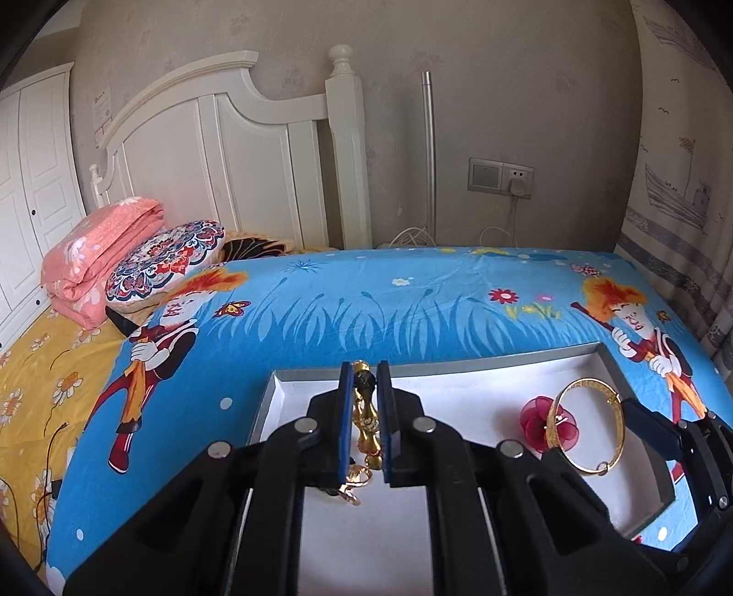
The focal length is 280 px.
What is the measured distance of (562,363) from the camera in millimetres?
198

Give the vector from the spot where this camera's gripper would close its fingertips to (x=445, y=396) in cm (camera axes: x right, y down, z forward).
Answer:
(6.0, 3.7, 6.9)

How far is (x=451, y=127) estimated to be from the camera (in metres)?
0.571

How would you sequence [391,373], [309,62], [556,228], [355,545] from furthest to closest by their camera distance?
[556,228], [309,62], [391,373], [355,545]

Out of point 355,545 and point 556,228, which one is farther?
point 556,228

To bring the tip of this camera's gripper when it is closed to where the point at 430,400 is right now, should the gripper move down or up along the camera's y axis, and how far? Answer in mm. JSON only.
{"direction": "down", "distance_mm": 38}

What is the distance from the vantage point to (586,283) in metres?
0.320

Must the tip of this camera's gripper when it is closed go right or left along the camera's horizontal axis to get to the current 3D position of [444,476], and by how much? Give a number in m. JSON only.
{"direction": "right", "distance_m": 0.020}

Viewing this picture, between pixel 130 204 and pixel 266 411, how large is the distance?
1.046m

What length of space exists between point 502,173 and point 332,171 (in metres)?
0.439

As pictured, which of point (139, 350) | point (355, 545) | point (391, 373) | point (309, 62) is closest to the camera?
point (355, 545)

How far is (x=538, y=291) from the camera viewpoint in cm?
31.3

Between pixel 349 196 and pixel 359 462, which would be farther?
pixel 349 196

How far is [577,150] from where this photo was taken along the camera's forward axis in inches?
19.34

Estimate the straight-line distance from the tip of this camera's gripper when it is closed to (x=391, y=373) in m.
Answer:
0.078

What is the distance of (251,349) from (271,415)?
10.0 cm

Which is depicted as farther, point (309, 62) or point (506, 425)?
point (309, 62)

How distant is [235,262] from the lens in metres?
0.414

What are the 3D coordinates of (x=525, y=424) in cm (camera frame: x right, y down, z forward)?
(11.0, 8.4, 15.8)

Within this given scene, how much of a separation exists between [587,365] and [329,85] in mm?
704

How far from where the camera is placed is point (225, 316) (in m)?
0.307

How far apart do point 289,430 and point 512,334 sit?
0.815ft

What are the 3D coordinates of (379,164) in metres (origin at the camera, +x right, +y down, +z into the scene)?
(0.035, -0.356, 0.672)

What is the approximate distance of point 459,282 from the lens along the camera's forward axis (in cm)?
33.9

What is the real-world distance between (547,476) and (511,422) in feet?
0.482

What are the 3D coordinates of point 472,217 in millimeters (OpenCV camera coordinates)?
(282, -222, 689)

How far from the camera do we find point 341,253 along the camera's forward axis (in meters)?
0.408
